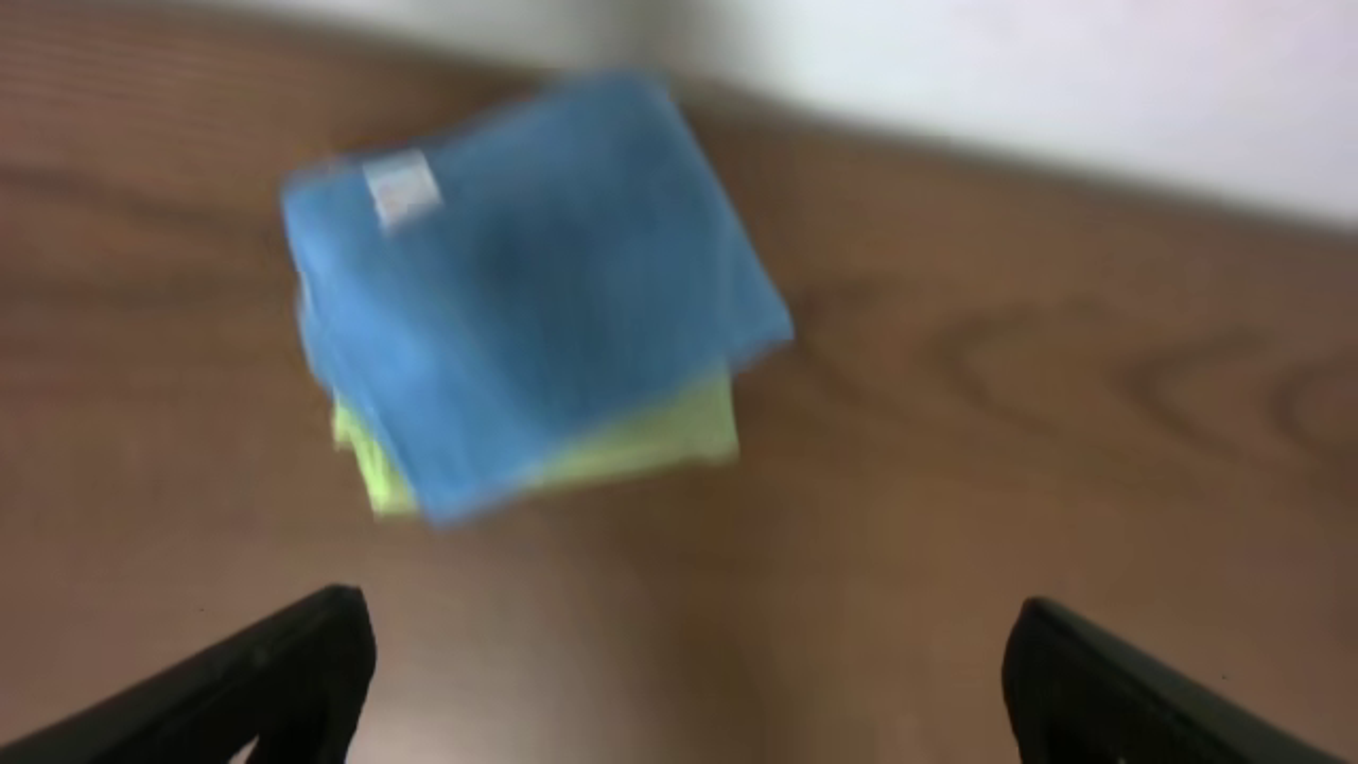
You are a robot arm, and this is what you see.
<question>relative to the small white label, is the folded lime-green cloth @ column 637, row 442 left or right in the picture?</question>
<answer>right</answer>
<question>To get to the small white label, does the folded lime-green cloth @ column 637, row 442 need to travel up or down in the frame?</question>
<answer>up</answer>
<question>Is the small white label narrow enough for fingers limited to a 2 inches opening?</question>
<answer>Yes.</answer>
